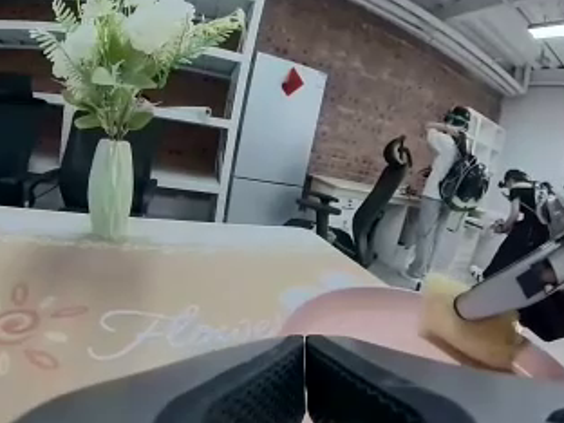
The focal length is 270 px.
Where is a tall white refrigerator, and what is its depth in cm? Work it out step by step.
Pixel: (284, 94)
Edges: (239, 136), (310, 150)
Size in the image = √((310 − 239)² + (150 − 136)²) = 72 px
Real size ≈ 50.3 cm
Distance from the camera = focal length × real size ÷ size in the image = 270 × 50.3 ÷ 72 = 188.6 cm
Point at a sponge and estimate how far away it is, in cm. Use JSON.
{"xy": [488, 342], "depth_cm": 20.0}
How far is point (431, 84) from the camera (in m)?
2.95
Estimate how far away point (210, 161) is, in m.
2.18
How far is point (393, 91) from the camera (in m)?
2.77
